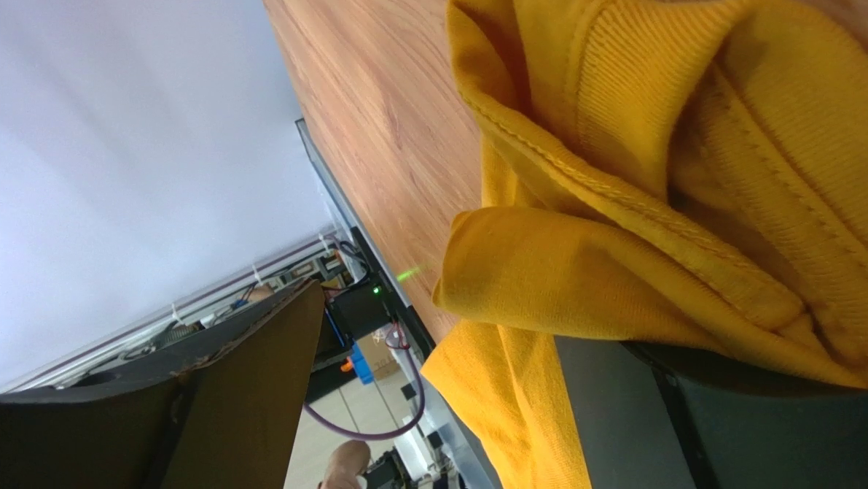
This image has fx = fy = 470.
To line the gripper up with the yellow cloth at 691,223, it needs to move 4 centimeters right.
